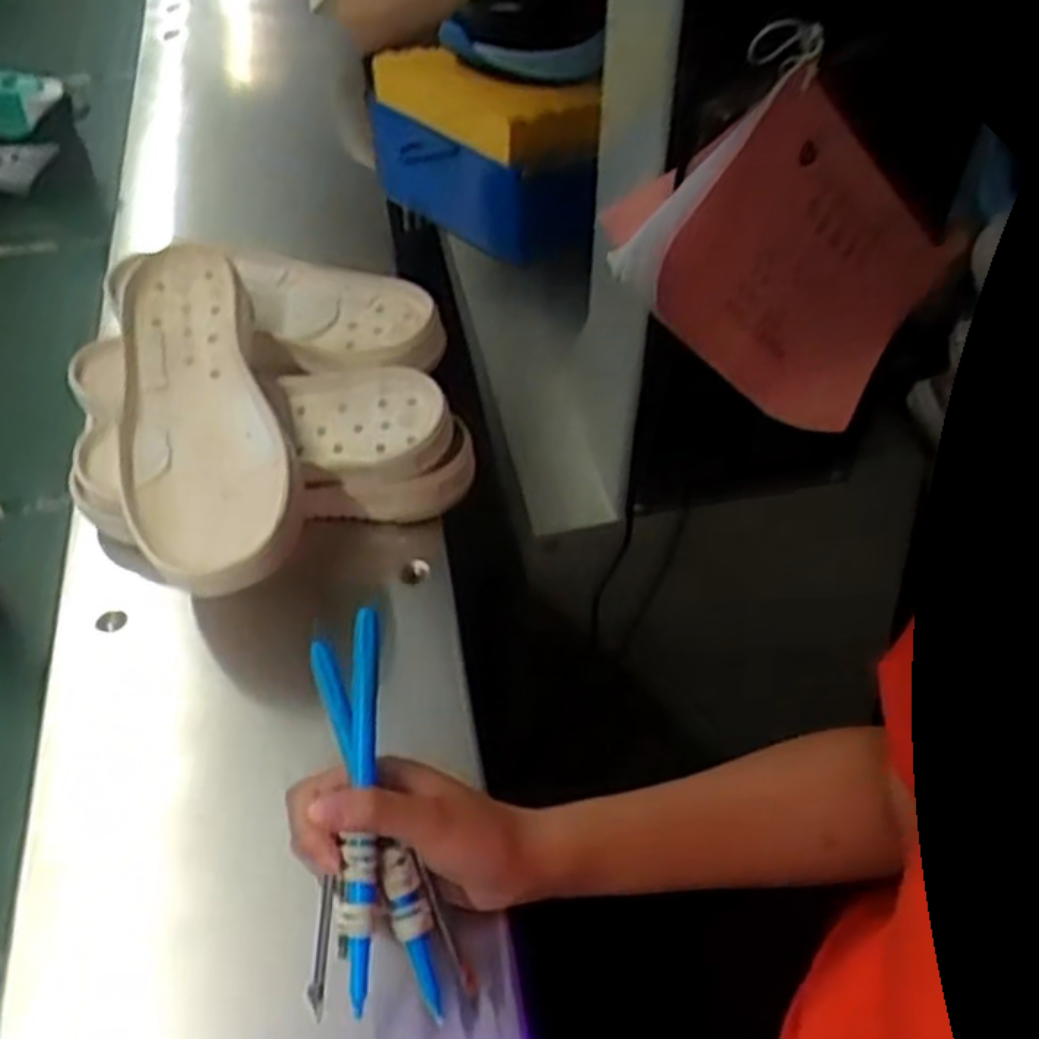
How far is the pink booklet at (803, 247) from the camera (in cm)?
51.0
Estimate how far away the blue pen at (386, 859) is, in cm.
43.2
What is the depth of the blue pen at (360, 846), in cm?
42.4
